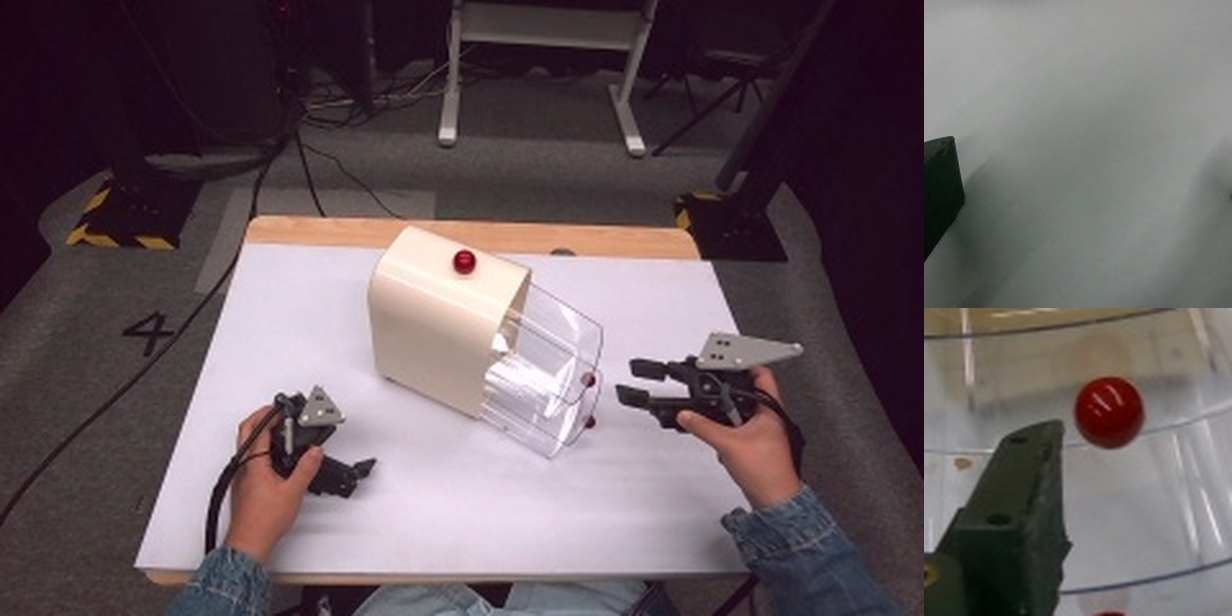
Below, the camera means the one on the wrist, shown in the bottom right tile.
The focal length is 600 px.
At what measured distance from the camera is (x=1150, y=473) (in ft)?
0.87

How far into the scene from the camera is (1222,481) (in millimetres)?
260

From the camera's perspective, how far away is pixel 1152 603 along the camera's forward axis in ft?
0.75

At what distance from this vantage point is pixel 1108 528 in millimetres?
251

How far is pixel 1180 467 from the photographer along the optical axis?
267mm

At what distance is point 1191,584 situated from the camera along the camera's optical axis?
9.07 inches

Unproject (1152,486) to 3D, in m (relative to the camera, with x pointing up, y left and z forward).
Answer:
(-0.011, -0.033, 0.262)

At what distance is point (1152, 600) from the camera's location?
0.748 feet

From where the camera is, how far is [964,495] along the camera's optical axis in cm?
26.9

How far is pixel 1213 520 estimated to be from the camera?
24.8 cm
